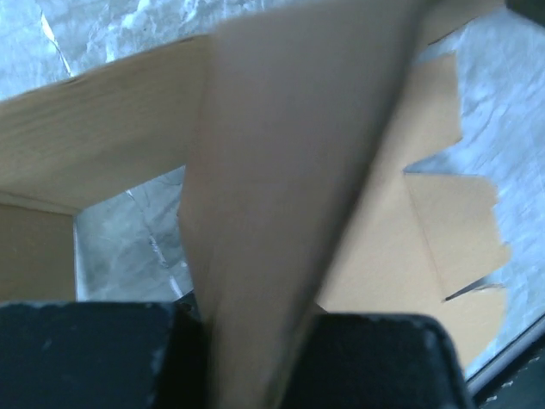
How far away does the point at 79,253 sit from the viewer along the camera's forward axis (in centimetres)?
15.0

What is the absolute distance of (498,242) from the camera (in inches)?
9.74

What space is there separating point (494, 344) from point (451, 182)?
6.02 inches

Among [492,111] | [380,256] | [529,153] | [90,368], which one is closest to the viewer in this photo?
[90,368]

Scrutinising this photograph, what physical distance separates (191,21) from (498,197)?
0.247 m

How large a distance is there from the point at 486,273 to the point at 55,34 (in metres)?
0.294

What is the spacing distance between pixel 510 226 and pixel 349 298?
0.162 m

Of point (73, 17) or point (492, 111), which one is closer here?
point (73, 17)

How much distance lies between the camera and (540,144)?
0.270m

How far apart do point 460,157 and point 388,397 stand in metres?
0.246

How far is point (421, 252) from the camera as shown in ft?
0.721

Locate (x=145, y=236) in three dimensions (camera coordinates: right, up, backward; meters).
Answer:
(-0.061, -0.015, -0.160)

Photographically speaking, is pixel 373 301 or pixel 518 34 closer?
pixel 373 301

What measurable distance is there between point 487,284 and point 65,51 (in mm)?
298

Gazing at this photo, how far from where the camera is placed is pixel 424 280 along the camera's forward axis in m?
0.223

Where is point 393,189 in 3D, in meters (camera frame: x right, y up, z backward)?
(0.075, 0.010, -0.209)

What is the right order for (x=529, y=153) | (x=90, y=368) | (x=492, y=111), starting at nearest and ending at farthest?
(x=90, y=368) → (x=492, y=111) → (x=529, y=153)

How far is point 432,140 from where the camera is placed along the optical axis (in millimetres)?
220

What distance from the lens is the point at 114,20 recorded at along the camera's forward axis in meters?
0.146

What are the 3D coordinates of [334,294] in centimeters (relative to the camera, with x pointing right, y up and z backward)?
(3.7, -5.4, -20.0)

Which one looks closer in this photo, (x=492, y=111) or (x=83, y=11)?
(x=83, y=11)

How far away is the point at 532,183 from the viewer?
271 millimetres

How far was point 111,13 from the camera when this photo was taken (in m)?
0.145
